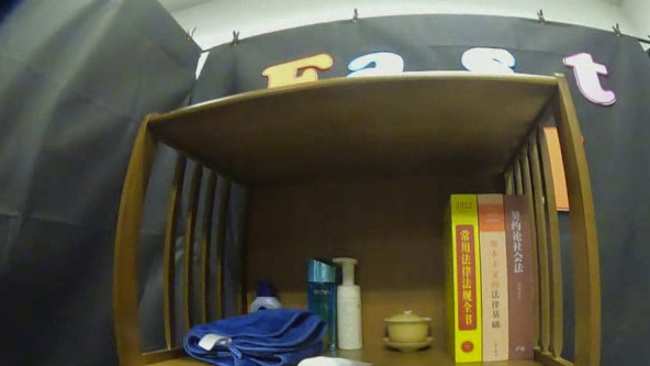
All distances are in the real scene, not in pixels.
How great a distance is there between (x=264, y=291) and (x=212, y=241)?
160 millimetres

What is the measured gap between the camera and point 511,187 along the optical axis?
0.605 m

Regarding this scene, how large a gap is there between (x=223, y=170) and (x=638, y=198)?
106.9 centimetres

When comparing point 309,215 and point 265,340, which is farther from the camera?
point 309,215

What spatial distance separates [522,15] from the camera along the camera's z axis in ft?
3.667

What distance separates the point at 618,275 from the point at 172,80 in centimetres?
166.9

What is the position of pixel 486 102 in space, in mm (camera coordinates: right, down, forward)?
(199, -130, 430)

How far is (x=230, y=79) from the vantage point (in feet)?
4.359

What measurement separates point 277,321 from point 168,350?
19.1 centimetres

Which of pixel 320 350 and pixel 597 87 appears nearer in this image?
pixel 320 350

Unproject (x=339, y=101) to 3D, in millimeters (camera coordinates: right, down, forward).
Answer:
(14, -124, 470)

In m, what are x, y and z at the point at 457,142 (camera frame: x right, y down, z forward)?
(0.208, -0.082, 0.558)

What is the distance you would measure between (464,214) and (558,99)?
0.800 feet

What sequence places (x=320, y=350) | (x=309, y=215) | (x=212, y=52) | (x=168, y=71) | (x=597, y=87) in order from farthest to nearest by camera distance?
1. (x=212, y=52)
2. (x=168, y=71)
3. (x=597, y=87)
4. (x=309, y=215)
5. (x=320, y=350)

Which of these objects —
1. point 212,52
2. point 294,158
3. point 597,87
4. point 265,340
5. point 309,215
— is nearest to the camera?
point 265,340

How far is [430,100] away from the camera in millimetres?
449

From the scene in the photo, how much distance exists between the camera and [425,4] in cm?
125.4

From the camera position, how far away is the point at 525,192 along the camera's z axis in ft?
1.670

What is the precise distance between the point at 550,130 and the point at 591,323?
0.339m

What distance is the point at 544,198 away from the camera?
414mm

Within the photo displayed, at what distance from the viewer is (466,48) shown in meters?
1.085

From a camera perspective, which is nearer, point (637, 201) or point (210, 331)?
point (210, 331)

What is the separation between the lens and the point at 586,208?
0.280m
